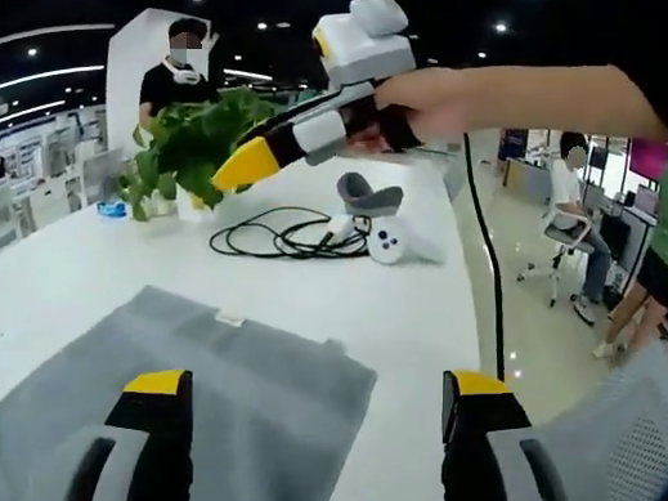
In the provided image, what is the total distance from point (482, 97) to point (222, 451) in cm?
32.9

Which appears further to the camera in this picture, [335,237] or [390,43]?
[335,237]

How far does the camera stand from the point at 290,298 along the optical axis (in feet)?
1.15

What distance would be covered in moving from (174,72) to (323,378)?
1.57m

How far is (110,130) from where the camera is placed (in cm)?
237.0

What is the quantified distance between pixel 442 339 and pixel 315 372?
151 mm

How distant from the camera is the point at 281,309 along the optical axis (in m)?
0.33

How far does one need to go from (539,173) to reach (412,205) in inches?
196.37

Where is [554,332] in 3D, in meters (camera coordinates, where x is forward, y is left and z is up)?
(1.350, -1.512, -0.562)

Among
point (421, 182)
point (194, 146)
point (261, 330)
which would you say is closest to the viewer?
point (261, 330)

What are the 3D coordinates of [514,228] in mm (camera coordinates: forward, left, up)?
(2928, -2301, 278)

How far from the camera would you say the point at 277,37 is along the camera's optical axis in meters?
3.45

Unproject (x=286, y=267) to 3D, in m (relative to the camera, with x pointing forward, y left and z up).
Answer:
(0.419, 0.074, -0.026)

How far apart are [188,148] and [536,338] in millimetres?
1973

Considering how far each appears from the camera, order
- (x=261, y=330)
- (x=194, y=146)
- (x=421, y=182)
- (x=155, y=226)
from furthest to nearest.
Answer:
(x=421, y=182), (x=155, y=226), (x=194, y=146), (x=261, y=330)

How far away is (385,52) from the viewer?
0.16 m

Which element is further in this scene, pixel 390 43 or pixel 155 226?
pixel 155 226

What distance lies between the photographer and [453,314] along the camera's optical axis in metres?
0.33

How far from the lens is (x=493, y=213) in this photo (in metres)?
3.39

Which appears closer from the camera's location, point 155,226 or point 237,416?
point 237,416

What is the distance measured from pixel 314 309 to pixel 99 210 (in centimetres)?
78.1

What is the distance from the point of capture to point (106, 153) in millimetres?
1788

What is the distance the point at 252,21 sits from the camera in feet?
9.45
